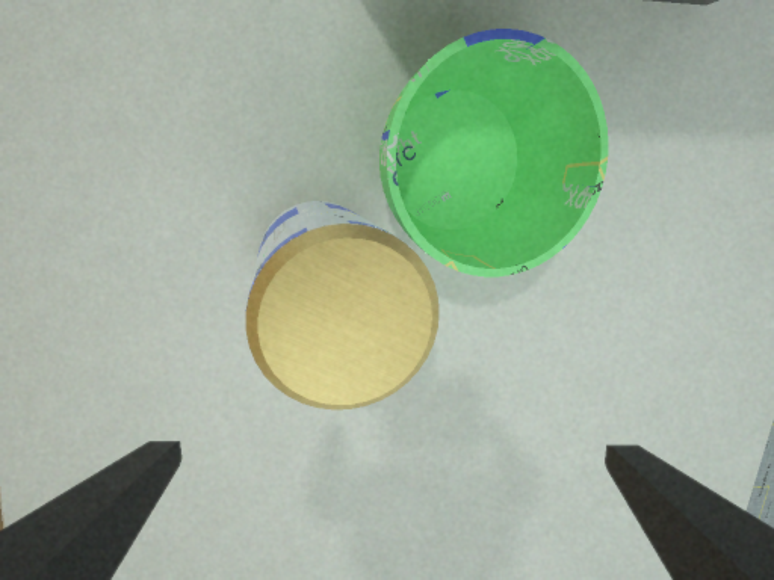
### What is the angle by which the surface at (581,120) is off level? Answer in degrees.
~85°

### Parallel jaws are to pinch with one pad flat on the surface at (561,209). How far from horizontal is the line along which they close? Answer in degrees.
~6°

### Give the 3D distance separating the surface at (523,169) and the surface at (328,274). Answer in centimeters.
~17.2 centimeters

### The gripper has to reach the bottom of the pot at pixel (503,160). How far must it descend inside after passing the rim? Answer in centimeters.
~6.1 centimeters

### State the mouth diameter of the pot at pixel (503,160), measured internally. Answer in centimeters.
~10.0 centimeters

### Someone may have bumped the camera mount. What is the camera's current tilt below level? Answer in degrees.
~71°

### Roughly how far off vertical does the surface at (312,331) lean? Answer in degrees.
~90°

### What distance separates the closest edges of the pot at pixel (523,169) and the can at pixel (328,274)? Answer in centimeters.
~0.9 centimeters

